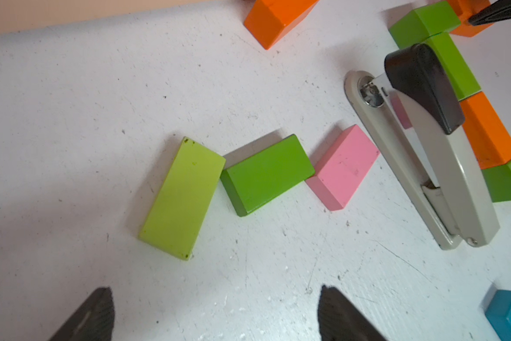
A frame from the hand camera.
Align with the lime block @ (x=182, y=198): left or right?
left
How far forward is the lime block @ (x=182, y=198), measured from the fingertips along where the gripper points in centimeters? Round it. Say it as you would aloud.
seven centimetres
